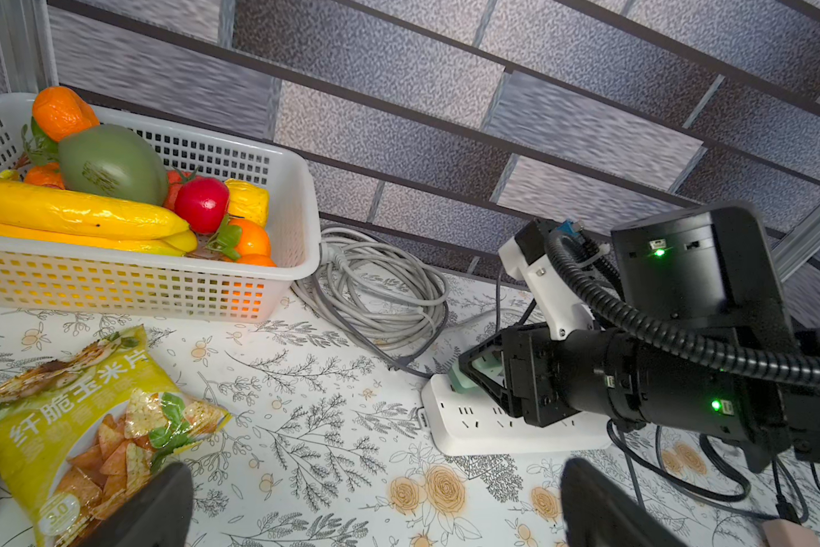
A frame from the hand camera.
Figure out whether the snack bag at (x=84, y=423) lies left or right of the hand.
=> Left, as far as I can tell.
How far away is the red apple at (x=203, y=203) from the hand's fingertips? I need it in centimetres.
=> 38.7cm.
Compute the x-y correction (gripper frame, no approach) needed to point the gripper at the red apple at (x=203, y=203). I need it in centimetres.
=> The alignment correction needed for the red apple at (x=203, y=203) in gripper coordinates is 18.5cm to the left and 4.6cm down.
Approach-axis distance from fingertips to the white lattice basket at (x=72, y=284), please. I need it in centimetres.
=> 22.2cm in the pointing direction.
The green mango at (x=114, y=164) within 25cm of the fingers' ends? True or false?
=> false
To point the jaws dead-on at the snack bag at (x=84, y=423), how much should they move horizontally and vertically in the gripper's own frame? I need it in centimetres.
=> Aligning the claw with the snack bag at (x=84, y=423) in gripper coordinates takes 19.7cm to the left and 12.2cm down.
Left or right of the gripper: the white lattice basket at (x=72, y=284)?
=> Left, that's it.
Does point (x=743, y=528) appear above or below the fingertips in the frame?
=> In the frame, point (x=743, y=528) is below the fingertips.
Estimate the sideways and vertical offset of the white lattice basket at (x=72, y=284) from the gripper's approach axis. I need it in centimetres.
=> The gripper should go 26.0cm to the left and 7.6cm down.
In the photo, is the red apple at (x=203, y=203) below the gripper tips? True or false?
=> False.
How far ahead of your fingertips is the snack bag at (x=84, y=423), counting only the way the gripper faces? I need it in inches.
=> Something like 4.8in.
